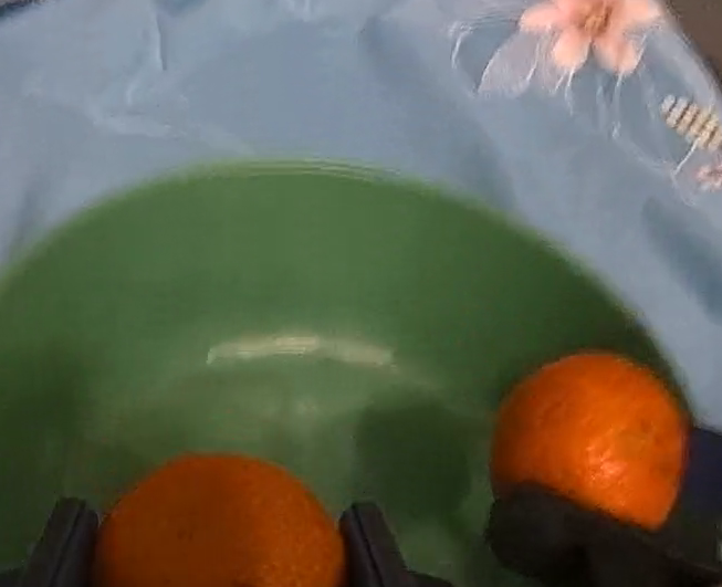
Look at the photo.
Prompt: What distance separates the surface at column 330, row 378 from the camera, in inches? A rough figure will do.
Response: 10 inches

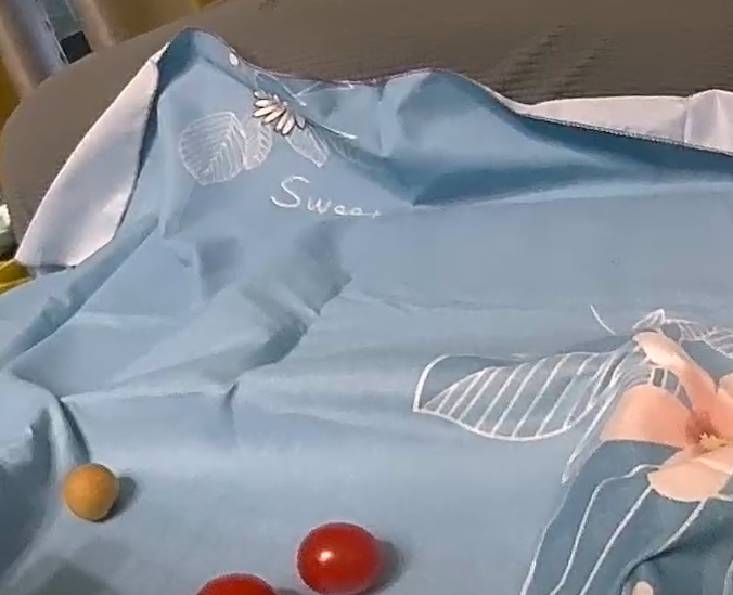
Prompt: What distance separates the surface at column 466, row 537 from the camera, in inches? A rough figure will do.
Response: 9 inches

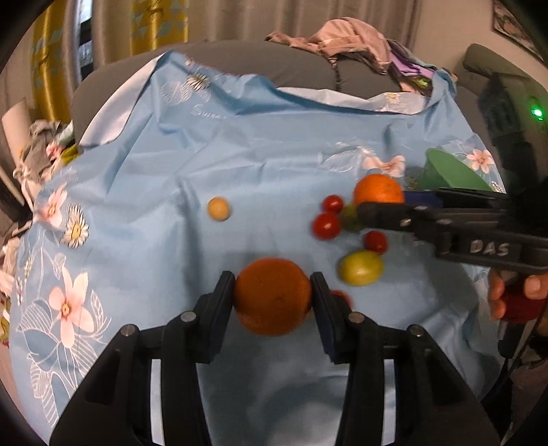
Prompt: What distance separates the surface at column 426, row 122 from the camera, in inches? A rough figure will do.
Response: 21 inches

